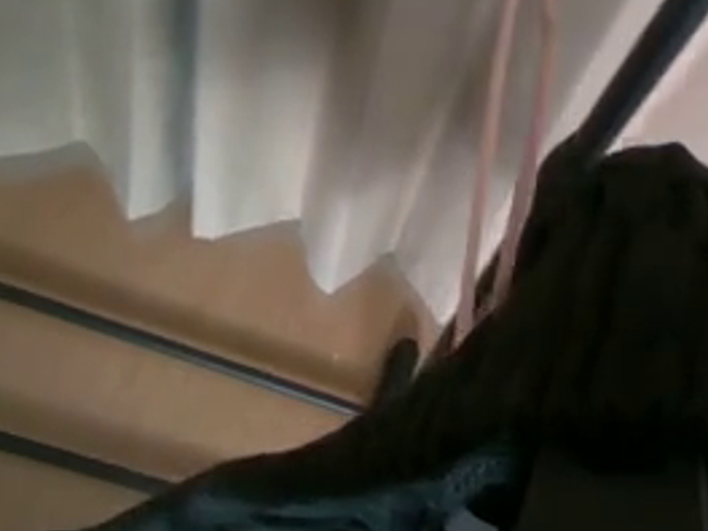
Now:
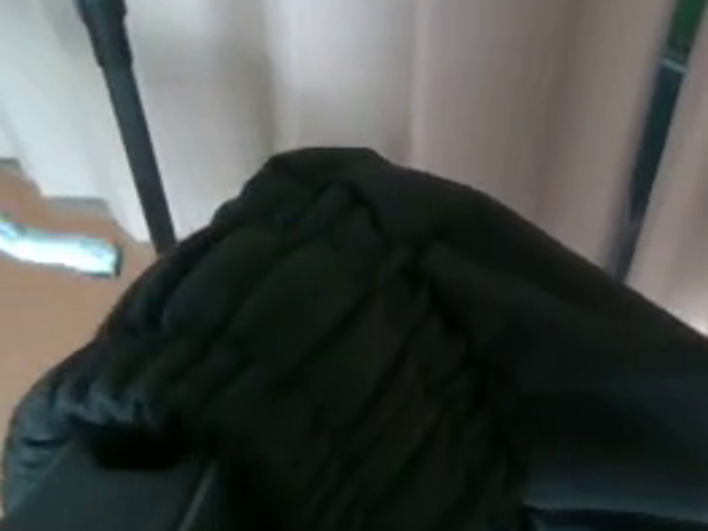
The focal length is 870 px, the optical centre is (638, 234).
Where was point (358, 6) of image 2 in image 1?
out of view
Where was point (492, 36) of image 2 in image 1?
out of view
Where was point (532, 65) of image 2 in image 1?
out of view
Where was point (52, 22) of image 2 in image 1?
out of view
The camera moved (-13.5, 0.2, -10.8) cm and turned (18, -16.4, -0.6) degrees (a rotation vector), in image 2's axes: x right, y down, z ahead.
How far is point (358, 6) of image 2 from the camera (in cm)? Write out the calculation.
In image 1: out of view, so can't triangulate
Depth ~ 88.7 cm
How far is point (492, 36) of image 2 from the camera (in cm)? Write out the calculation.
In image 1: out of view, so can't triangulate
Depth ~ 85.7 cm
